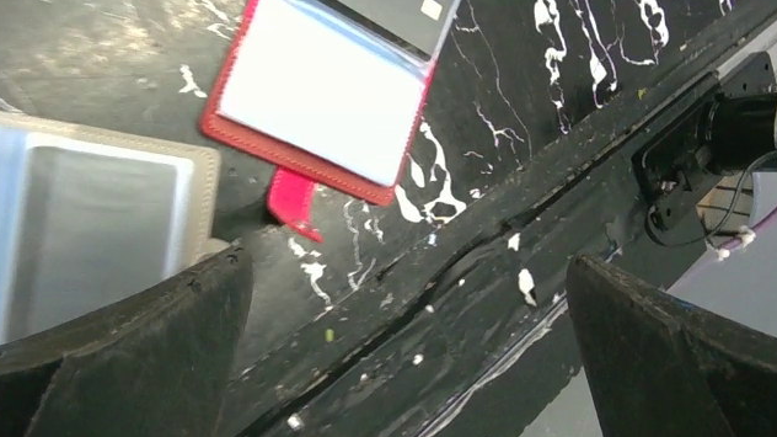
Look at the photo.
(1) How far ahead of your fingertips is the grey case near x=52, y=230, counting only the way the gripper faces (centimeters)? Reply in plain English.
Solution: Still 4.2 centimetres.
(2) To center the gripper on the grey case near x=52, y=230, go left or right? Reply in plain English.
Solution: Pretty sure it's left.
